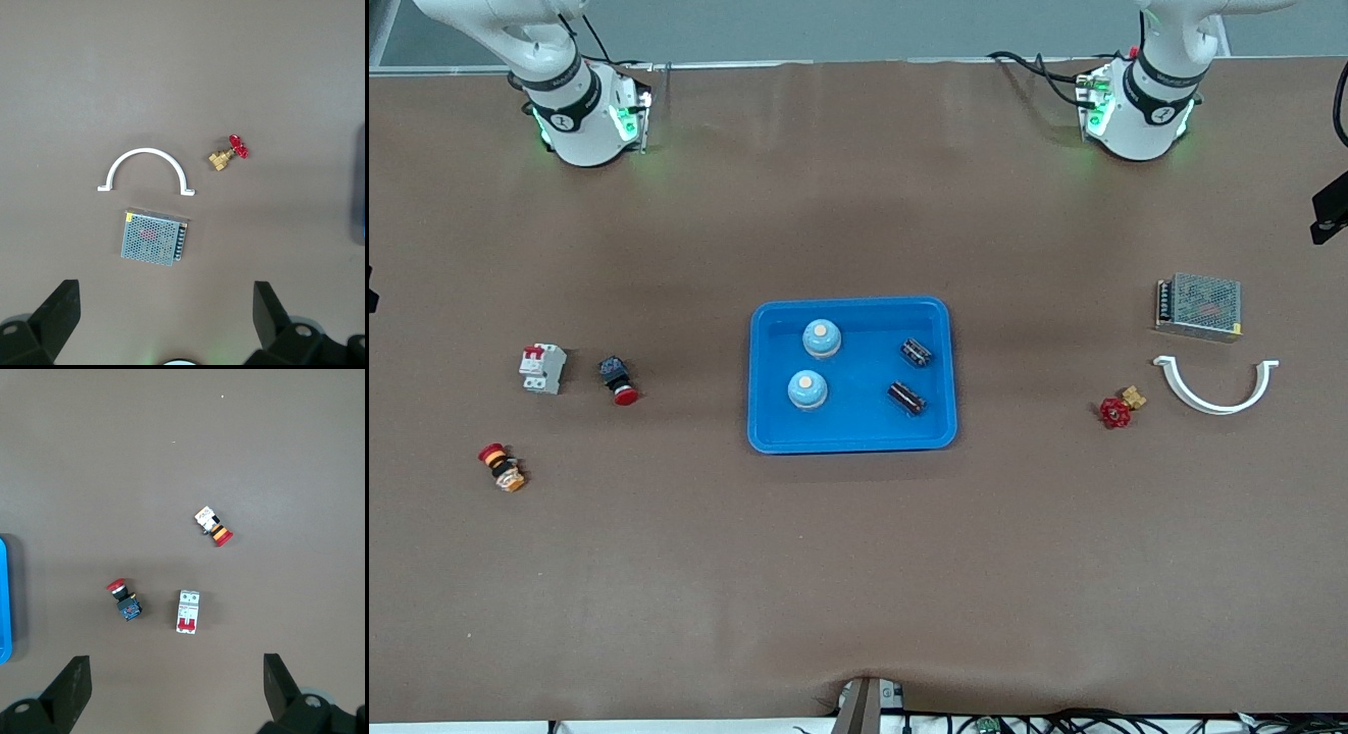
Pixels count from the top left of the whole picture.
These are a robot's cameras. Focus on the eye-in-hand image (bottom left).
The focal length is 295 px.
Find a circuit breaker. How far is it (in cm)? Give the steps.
Location: (188, 612)
Edge pixels: (186, 633), (189, 590)
Size in pixels = √((189 − 186)² + (633 − 590)²) = 43 px
Actual size ≈ 7.7 cm
Depth = focal length × actual size / size in pixels = 295 × 7.7 / 43 = 52.8 cm
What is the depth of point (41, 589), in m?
0.588
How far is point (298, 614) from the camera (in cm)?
59.5
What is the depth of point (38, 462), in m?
0.567
